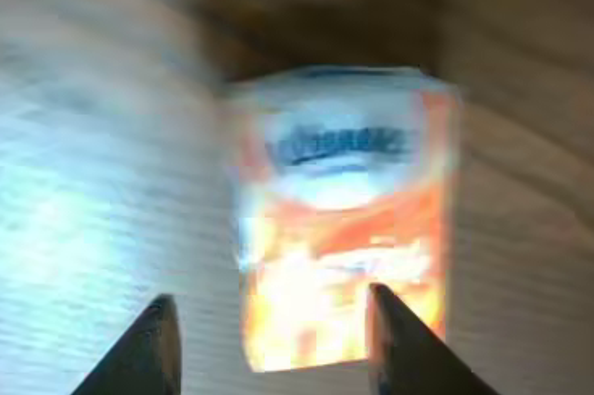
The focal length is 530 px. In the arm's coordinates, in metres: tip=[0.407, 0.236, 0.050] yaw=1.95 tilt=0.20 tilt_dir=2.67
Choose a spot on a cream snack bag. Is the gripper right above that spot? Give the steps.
Cream snack bag: at (341, 131)
Going straight down, the gripper lands at: (241, 257)
Gap right in the image: about 0.022 m
Gap up in the image: about 0.031 m
Image right, in the arm's axes = (cos(yaw), sin(yaw)) = (cos(1.95), sin(1.95)) = (-0.370, 0.929)
Image up, in the arm's axes = (-sin(yaw), cos(yaw)) = (-0.929, -0.370)
Move = gap right * image right + gap up * image up = 0.022 * (-0.370, 0.929) + 0.031 * (-0.929, -0.370) = (-0.037, 0.009) m
New position = tip + move = (0.407, 0.236) + (-0.037, 0.009) = (0.370, 0.245) m
Distance to move = sqrt((-0.037)^2 + 0.009^2) = 0.038 m
Lined up (within 0.02 m)? 0.038 >= 0.02, so no
